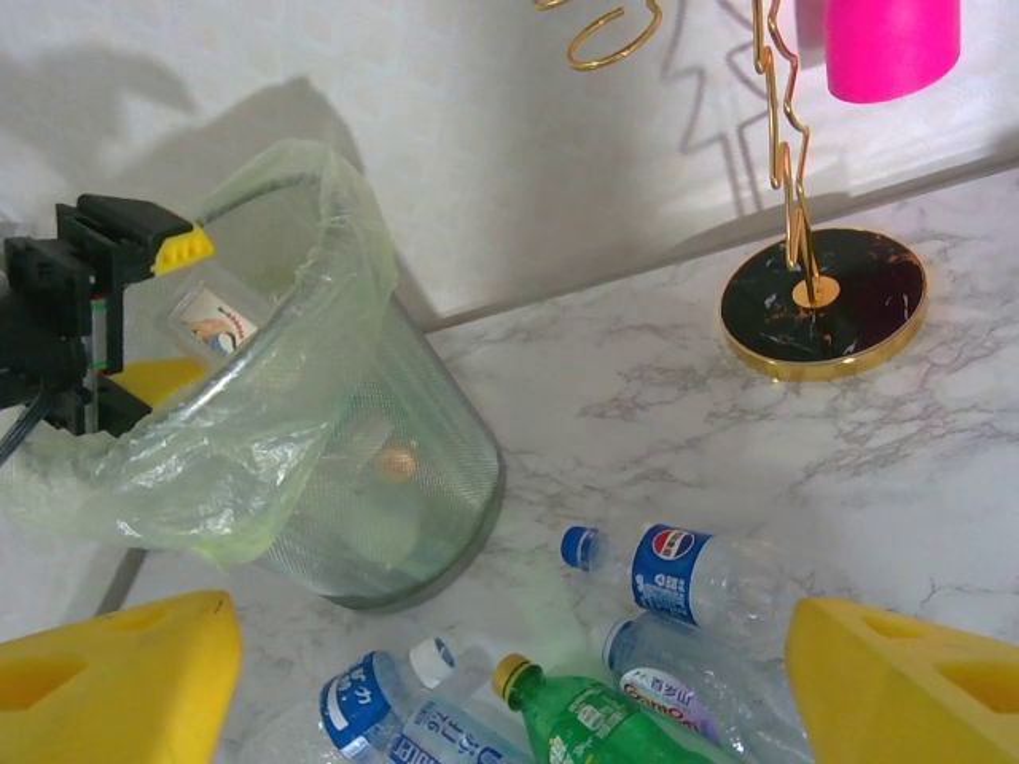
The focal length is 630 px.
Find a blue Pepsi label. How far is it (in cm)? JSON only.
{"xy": [666, 549], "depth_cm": 39.5}
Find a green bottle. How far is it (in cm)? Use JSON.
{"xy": [578, 720], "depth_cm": 35.3}
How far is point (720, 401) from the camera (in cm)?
51.3
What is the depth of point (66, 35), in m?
0.54
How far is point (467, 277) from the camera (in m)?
0.72
